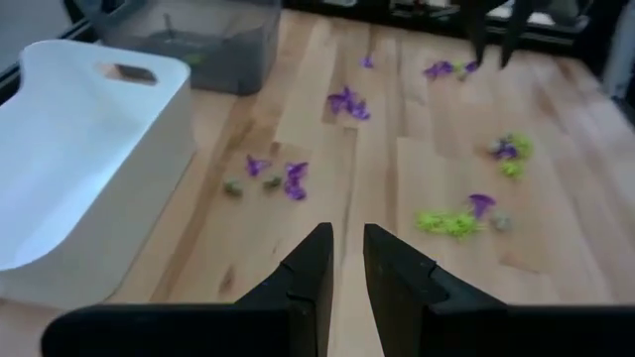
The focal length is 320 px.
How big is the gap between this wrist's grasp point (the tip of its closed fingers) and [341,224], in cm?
17.0

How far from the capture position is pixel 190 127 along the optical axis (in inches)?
11.39

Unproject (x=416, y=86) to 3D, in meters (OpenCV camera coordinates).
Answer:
(0.128, -0.127, 0.430)

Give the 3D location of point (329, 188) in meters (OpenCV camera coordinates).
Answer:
(0.009, 0.007, 0.303)

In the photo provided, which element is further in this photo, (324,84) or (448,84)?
(448,84)

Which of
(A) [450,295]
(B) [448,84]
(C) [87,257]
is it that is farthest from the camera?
(B) [448,84]

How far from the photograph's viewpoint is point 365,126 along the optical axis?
1.201 feet

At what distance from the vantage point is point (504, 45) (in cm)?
26.0

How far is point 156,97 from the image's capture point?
0.289 metres

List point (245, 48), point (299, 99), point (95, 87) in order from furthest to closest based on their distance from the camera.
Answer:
point (299, 99), point (245, 48), point (95, 87)

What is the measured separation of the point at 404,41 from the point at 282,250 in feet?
1.347

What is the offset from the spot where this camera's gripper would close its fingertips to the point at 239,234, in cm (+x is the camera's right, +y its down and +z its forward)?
(-7.6, 2.4, 15.3)

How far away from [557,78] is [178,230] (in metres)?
0.562

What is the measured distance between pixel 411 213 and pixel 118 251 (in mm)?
234

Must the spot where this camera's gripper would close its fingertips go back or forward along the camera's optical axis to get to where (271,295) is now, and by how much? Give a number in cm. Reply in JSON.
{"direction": "back", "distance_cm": 4.9}

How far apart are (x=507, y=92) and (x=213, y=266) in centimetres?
43.8

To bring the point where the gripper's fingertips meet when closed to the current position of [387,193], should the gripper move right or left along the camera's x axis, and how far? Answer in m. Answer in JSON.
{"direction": "right", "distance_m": 0.054}

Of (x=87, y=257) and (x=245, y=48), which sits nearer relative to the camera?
(x=87, y=257)

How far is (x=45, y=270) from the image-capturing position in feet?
0.523

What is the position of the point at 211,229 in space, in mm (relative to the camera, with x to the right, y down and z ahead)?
(-89, 39, 263)

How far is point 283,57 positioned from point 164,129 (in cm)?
25.4

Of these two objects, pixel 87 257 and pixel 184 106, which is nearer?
pixel 87 257

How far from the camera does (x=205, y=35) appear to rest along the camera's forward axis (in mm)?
447

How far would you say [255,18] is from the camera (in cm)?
48.0

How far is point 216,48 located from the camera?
33.6cm

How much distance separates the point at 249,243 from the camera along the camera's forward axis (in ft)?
0.849

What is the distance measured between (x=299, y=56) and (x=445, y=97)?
8.17 inches
